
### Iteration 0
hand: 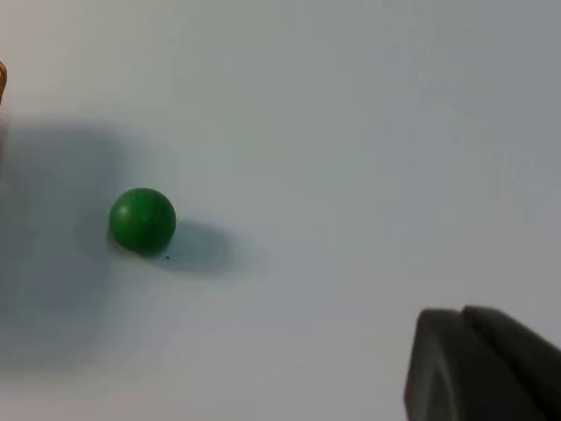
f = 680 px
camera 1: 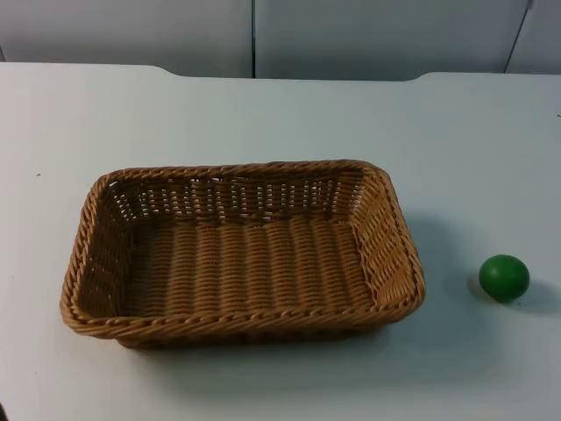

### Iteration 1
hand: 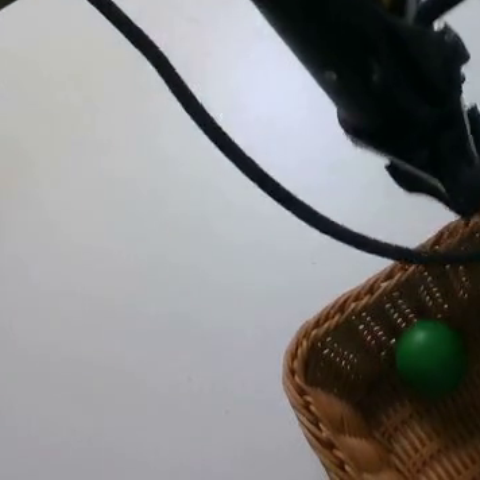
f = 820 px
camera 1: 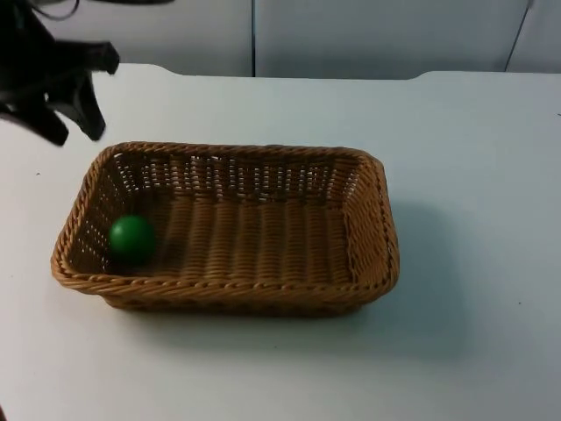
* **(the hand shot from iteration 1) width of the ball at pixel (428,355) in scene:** 44 mm.
